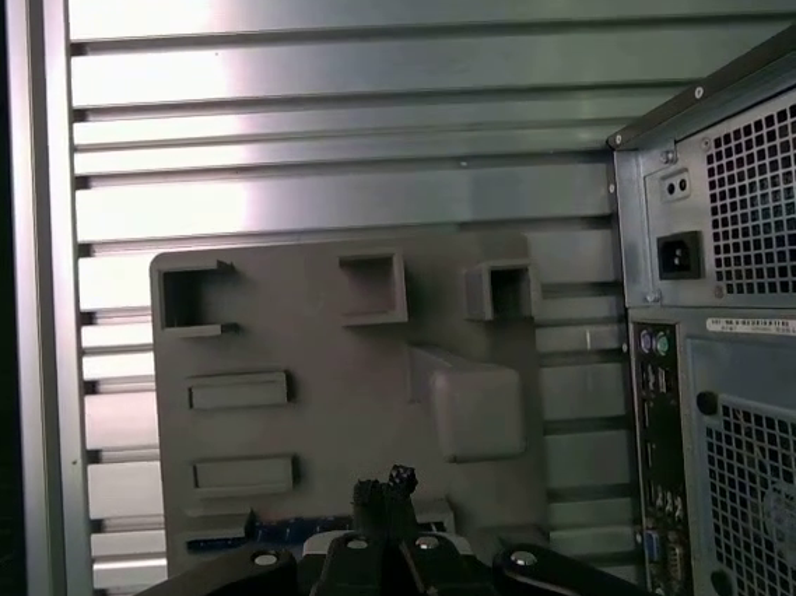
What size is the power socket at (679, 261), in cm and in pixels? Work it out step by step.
Actual span ≈ 2.3 cm
Endpoints: (679, 234), (679, 279)
Span in the image = 279 − 234 = 45 px
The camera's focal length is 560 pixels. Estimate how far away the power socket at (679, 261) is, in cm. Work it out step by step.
Distance = focal length × actual span ÷ span in the image = 560 × 2.3 ÷ 45 = 28.6 cm
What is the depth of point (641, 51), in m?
0.330
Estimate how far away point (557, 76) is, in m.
0.329
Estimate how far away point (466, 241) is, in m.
0.320
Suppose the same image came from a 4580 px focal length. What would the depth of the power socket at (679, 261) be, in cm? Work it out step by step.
Distance = focal length × actual span ÷ span in the image = 4580 × 2.3 ÷ 45 = 234.1 cm
